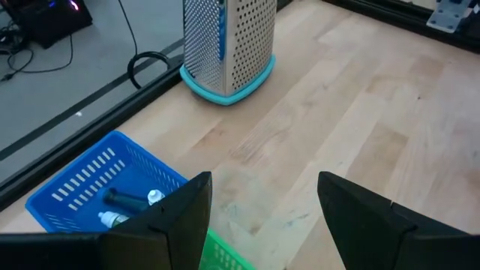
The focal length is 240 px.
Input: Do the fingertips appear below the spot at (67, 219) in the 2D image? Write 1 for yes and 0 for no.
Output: 0
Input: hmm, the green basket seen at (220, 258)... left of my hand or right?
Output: left
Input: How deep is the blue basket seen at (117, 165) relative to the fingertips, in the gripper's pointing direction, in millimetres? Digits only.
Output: 180
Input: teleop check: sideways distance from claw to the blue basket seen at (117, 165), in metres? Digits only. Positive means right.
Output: -0.169
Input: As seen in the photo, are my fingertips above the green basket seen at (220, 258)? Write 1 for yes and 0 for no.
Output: 1
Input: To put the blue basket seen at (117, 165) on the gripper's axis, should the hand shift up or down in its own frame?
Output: down
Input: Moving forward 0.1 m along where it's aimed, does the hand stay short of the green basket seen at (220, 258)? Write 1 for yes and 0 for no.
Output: 0
